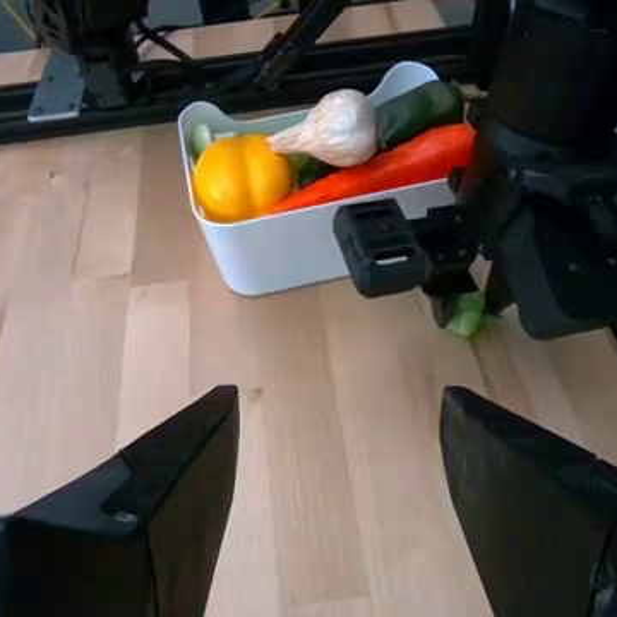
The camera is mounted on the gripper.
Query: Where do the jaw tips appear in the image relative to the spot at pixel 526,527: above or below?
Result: The jaw tips appear above the spot at pixel 526,527 in the image.
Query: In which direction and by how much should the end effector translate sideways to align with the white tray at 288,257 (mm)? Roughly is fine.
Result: Lining my fingers up with the white tray at 288,257 takes a sideways move of 14mm left.
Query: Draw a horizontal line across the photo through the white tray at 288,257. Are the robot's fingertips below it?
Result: Yes.
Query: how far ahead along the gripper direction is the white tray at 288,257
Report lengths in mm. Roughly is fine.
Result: Measured along the approach axis, the fingertips are short of the white tray at 288,257 by 266mm.
